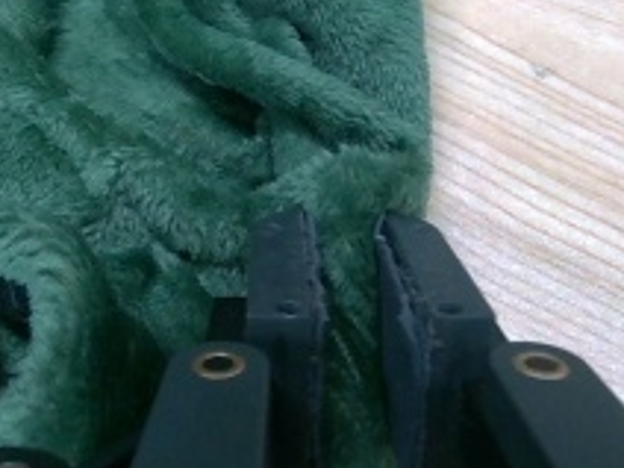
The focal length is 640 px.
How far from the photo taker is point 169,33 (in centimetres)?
11.0

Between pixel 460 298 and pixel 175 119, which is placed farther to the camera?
pixel 175 119

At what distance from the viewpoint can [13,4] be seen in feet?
0.463

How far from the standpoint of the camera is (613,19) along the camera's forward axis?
0.136 metres

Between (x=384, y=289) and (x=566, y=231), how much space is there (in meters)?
0.050

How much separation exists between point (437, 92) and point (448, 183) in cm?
2.2

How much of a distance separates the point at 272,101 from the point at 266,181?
0.012m

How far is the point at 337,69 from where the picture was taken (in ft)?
0.326

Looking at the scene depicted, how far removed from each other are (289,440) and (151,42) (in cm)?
8.4

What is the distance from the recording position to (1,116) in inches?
4.20

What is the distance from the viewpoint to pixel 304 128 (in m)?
0.098

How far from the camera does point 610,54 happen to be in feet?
0.436

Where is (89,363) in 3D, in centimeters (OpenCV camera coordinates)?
(-2.7, 1.6, 7.7)

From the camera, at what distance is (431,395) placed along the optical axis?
7.3cm

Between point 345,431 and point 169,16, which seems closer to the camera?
point 345,431

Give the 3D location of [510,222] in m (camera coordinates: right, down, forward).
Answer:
(0.037, -0.002, 0.121)

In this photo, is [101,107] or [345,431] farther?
[101,107]

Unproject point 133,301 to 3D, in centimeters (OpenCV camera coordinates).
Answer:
(-2.4, 0.9, 8.7)

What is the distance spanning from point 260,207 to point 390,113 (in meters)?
0.024

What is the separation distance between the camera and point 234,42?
101 millimetres

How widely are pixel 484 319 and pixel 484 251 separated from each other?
4.9 cm
